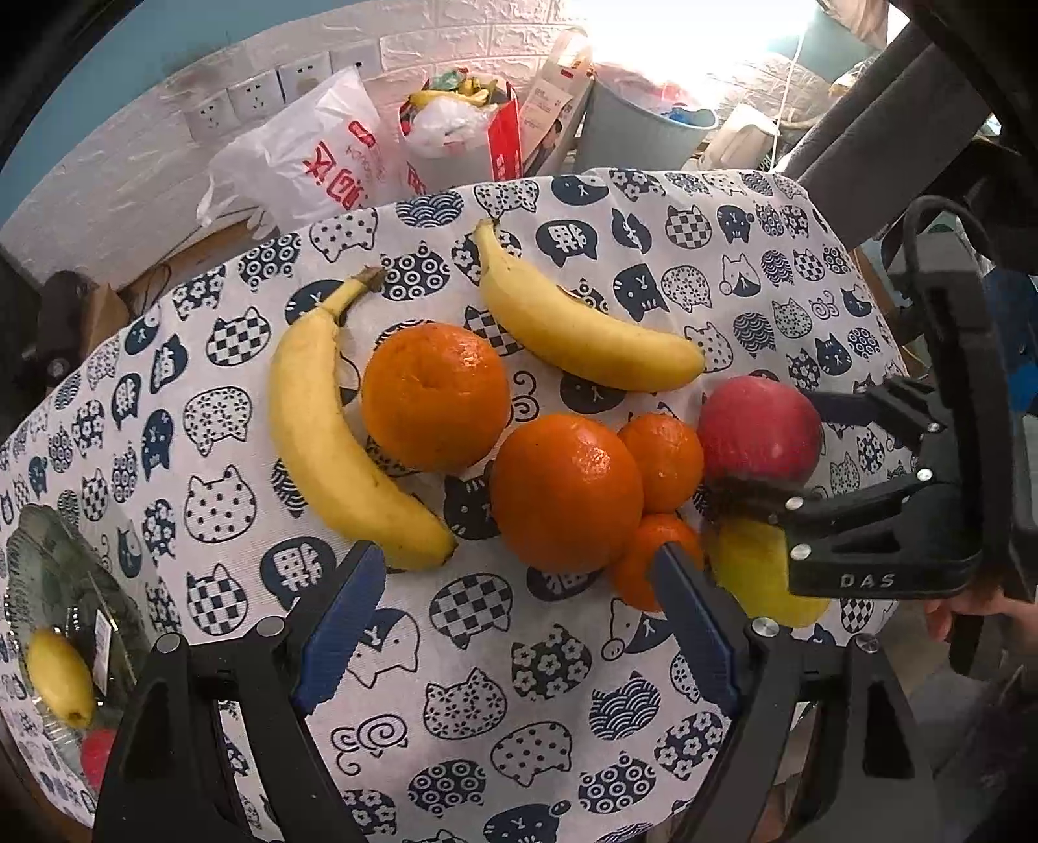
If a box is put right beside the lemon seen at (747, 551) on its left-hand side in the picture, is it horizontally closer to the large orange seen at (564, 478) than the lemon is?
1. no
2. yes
2

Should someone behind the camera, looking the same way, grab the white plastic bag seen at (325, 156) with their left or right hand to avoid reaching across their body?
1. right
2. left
2

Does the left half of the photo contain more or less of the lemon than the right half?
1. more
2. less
2

